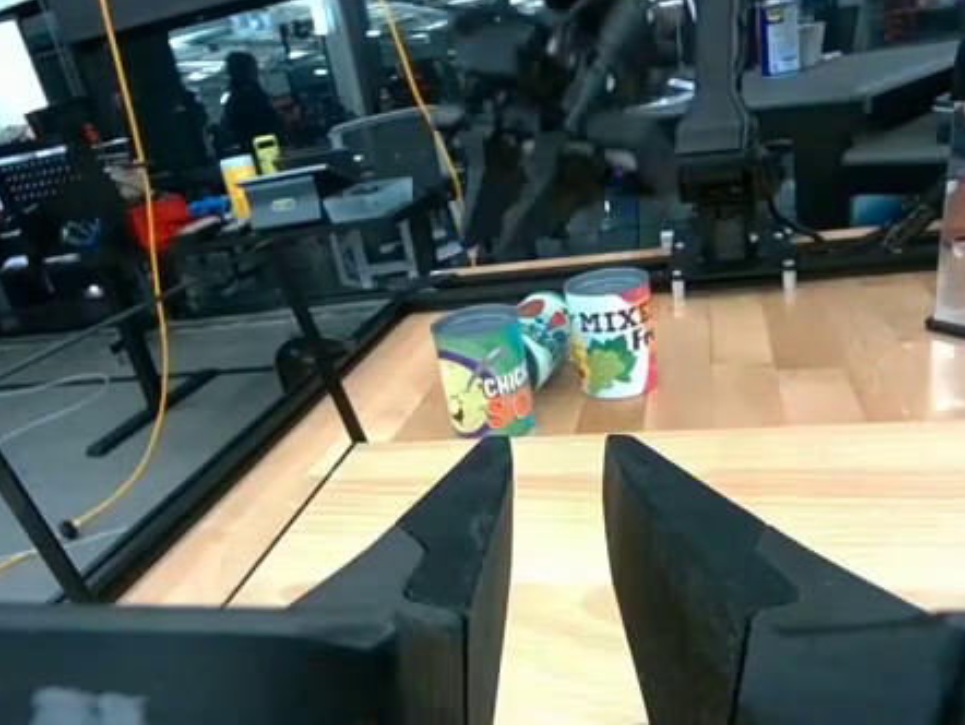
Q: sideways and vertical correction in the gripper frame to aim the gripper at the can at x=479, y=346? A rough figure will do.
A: Left by 2 cm, down by 11 cm
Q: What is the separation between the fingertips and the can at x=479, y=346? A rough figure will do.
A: Approximately 38 cm
